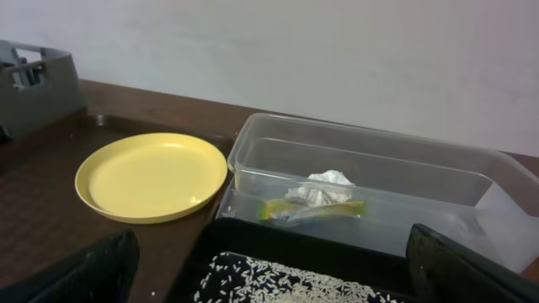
> From the jaws, how far left or right is the pale yellow plate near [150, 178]? Round it.
Left by 0.16 meters
> how far do I still have to push forward to be even with the pale yellow plate
Round it.
0.25 meters
